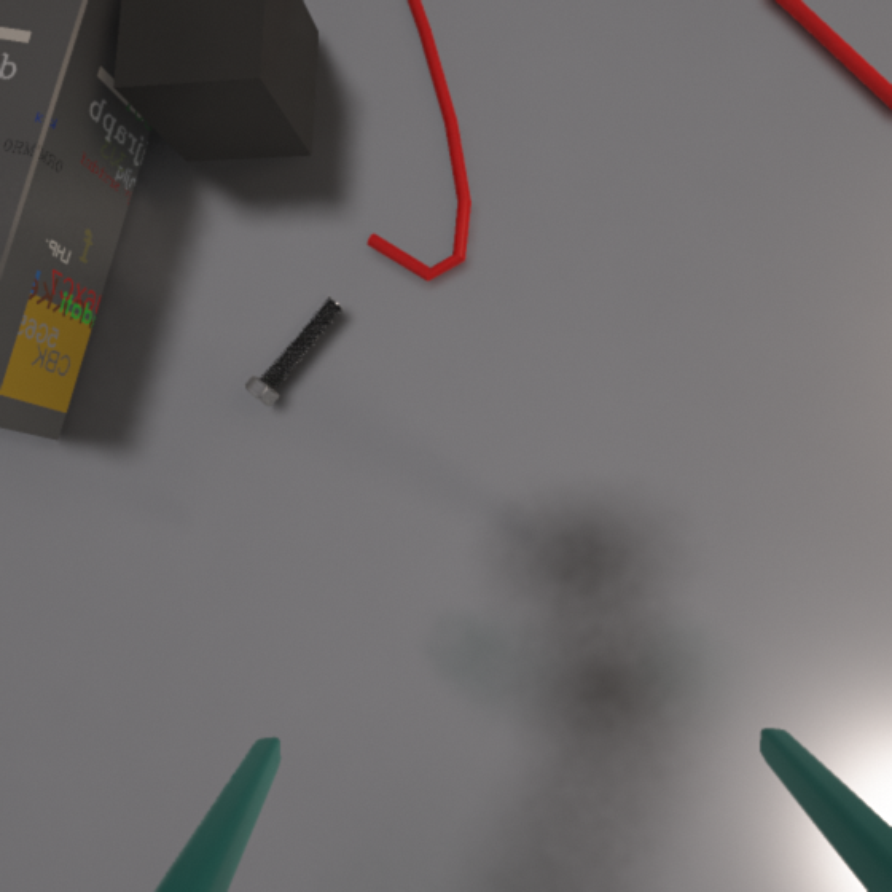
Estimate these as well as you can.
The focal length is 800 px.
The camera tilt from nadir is 12 degrees.
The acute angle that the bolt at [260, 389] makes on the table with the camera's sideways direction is 49 degrees.
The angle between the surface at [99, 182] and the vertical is 0 degrees.
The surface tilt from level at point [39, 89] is 0 degrees.
